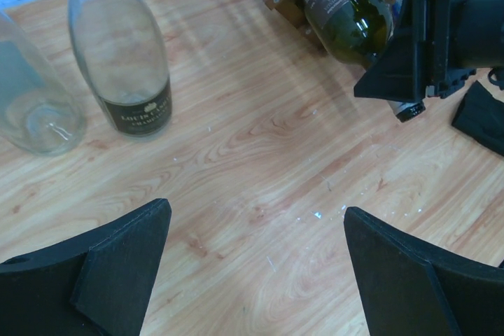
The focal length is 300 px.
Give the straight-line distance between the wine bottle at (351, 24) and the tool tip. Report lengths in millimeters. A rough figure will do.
252 mm.
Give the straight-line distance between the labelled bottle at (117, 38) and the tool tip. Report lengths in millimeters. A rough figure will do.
189 mm.
